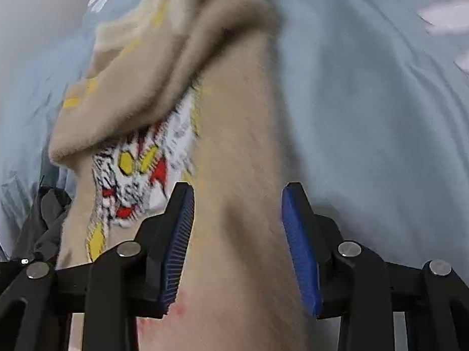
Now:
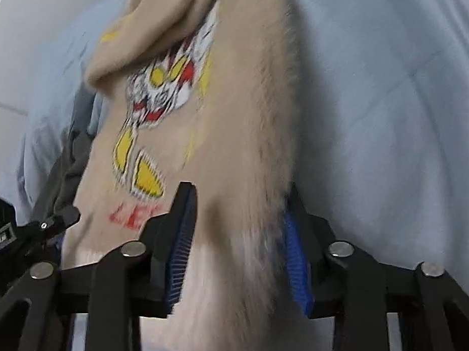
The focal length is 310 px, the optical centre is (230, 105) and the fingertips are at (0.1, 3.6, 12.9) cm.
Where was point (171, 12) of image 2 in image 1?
[138, 98]
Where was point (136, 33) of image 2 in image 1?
[101, 112]
